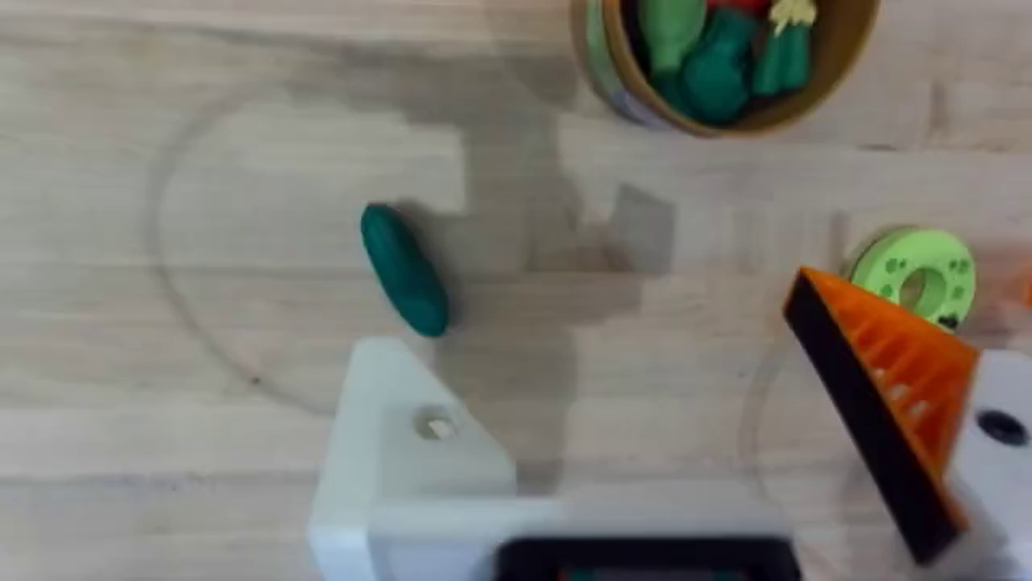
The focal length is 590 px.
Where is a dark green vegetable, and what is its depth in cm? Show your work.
Pixel: (403, 268)
Endpoints: (372, 206), (436, 334)
Size in pixels = √((436 - 372)² + (334 - 206)²) = 143 px
Actual size ≈ 8.9 cm
Distance from the camera = focal length · actual size / size in pixels = 590 · 8.9 / 143 = 36.7 cm
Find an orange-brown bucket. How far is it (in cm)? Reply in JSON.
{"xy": [628, 89], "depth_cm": 32.6}
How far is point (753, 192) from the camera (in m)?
0.412
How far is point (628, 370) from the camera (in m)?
0.416
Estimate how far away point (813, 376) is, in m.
0.436
